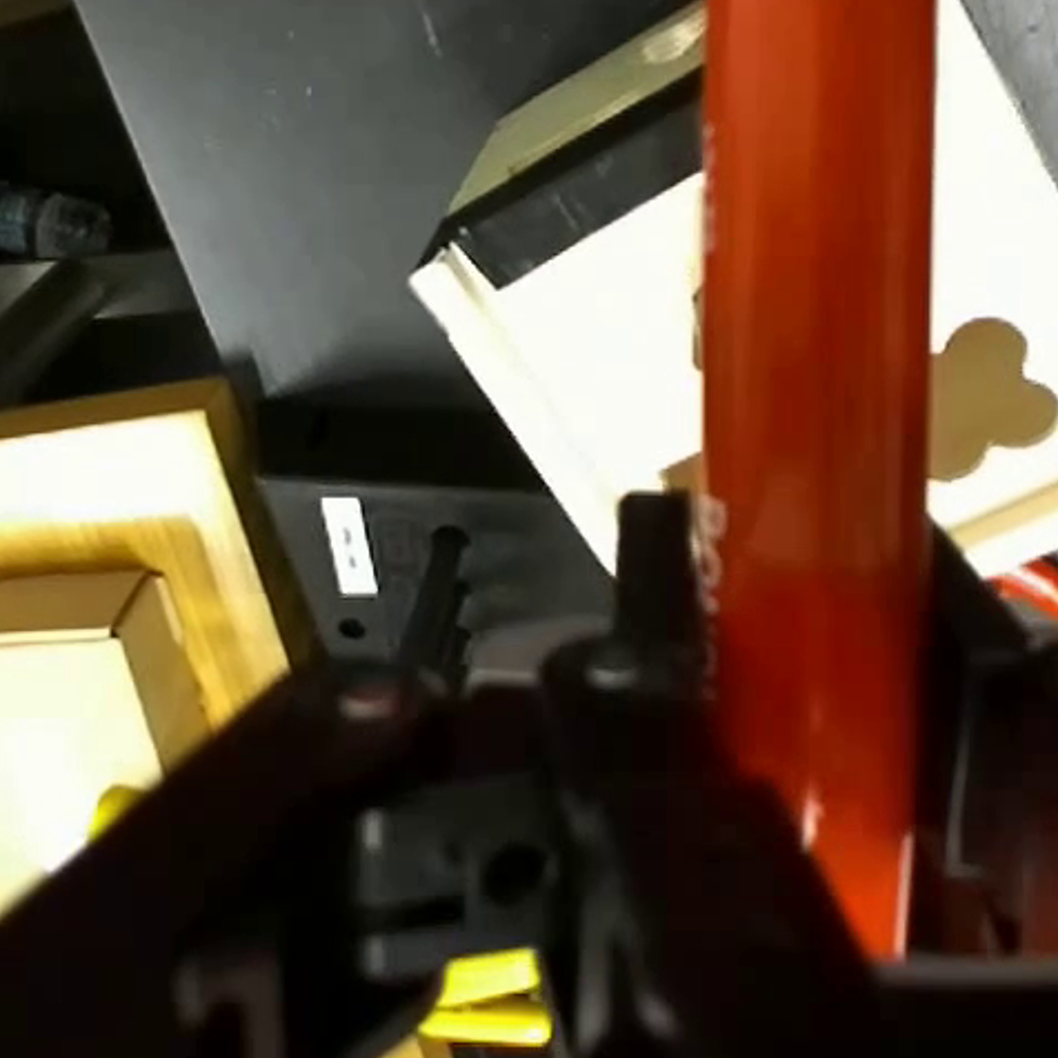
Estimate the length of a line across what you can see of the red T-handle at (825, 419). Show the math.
Physical size ≈ 1.9 cm
Opposite edges: (704, 418), (928, 420)
Apparent size = √((928 - 704)² + (420 - 418)²) = 224 px
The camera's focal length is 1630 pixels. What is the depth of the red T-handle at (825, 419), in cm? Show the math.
Depth = focal length · physical size / apparent size = 1630 · 1.9 / 224 = 13.8 cm
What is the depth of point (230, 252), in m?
0.569
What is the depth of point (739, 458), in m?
0.144
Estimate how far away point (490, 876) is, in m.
0.121
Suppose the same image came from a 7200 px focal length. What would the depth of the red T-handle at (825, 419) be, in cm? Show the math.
Depth = focal length · physical size / apparent size = 7200 · 1.9 / 224 = 61.1 cm
